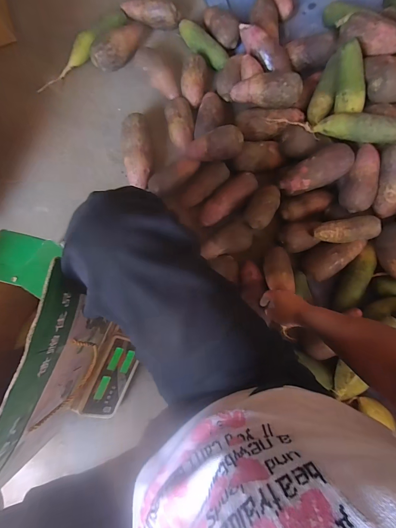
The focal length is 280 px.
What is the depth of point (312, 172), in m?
0.61
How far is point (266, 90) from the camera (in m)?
0.64
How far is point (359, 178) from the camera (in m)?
0.62
